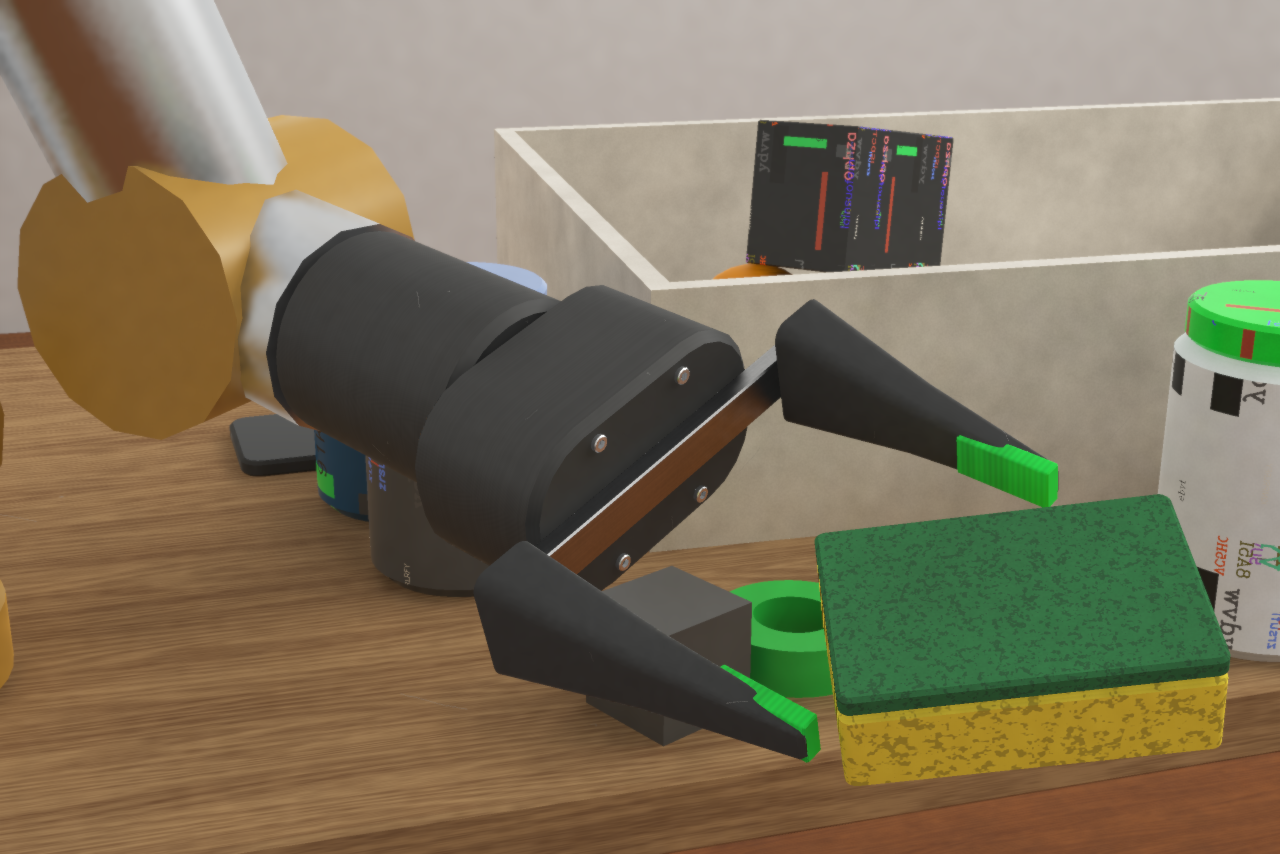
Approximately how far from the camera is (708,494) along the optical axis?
1.672 feet

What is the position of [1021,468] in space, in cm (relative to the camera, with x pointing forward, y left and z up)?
(45.4, -10.0, -1.1)

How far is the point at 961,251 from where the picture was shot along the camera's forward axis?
119.1 cm

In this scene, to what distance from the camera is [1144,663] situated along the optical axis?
0.38 meters

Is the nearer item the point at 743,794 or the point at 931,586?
the point at 931,586

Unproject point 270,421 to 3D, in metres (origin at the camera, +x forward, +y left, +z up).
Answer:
(0.908, 0.193, 0.003)

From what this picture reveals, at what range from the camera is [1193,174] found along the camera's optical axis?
1215 millimetres

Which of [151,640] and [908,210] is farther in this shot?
[908,210]

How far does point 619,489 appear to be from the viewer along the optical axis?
0.47 m

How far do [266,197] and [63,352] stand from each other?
0.286 ft

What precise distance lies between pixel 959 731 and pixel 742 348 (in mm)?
371

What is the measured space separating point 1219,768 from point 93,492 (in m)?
1.50

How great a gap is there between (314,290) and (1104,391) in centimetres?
41.8

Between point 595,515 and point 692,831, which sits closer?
point 595,515

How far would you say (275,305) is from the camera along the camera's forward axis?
52.8 cm

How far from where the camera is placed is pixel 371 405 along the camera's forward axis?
1.658ft

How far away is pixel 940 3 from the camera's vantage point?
380.3 cm

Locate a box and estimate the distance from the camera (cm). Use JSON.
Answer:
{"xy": [847, 197], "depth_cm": 90.5}
